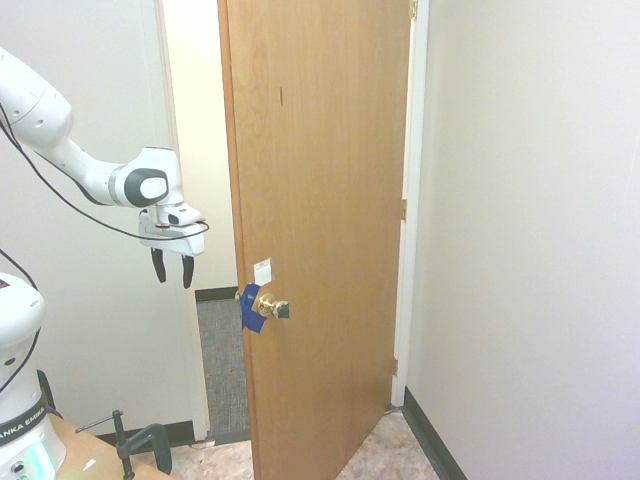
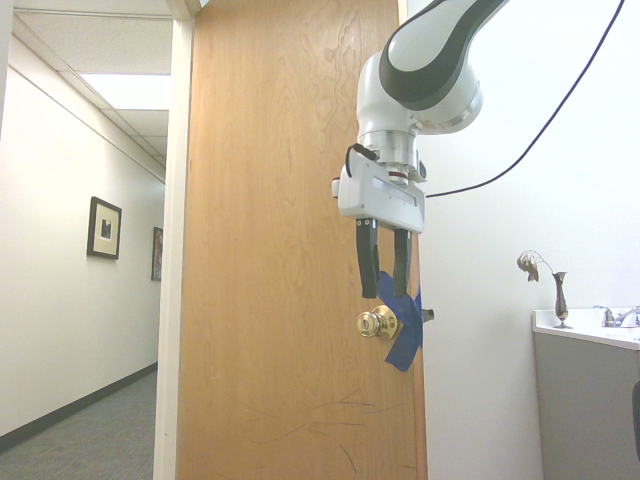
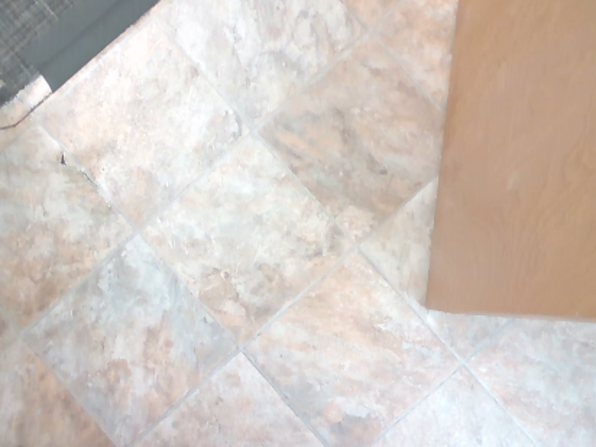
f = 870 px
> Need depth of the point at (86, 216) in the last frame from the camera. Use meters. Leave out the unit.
1.28
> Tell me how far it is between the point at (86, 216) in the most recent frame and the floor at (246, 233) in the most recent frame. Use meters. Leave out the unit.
0.24
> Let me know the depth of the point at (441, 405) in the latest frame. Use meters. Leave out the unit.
1.28
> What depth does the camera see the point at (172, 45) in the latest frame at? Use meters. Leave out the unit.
1.31
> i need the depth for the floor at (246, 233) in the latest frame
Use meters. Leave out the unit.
1.29
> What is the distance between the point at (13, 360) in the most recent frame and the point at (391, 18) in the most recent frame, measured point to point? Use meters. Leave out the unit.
0.76
